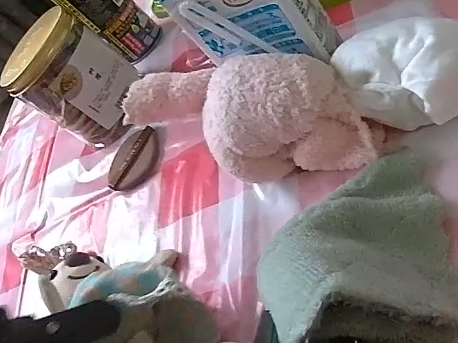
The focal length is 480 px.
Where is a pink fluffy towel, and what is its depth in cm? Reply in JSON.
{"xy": [278, 114], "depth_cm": 21.2}
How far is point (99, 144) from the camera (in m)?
0.39
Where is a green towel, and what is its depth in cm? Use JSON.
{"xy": [363, 265], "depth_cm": 13.1}
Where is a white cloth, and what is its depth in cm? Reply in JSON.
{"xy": [409, 71], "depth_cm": 20.0}
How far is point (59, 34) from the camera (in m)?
0.31
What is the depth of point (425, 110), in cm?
20.3
